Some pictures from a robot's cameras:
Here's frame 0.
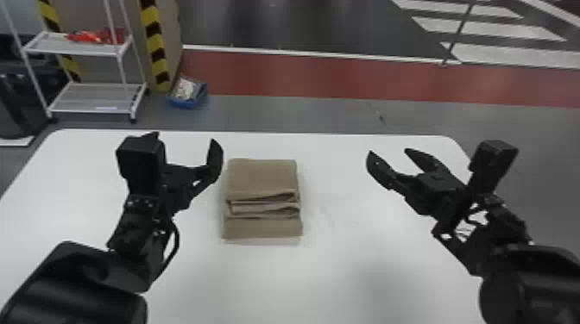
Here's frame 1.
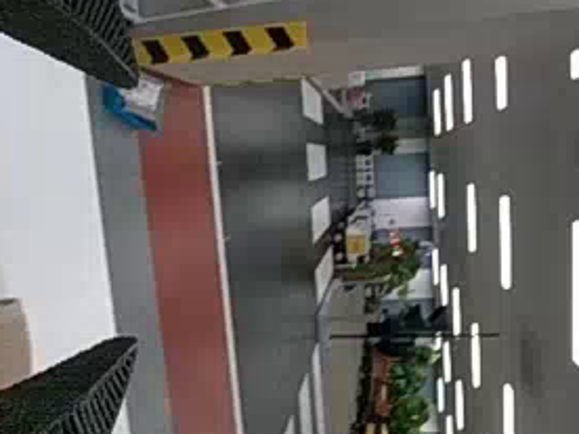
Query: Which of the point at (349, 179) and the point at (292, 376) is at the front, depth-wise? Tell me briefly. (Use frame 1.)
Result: The point at (292, 376) sits closer.
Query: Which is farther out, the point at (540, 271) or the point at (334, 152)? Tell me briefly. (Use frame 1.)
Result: The more distant is the point at (334, 152).
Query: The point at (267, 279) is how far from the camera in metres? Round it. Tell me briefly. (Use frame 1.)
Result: 4.2 metres or so.
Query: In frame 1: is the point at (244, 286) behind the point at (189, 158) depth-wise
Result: yes
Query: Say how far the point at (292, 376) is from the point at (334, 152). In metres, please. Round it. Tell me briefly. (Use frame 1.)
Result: About 6.2 metres.
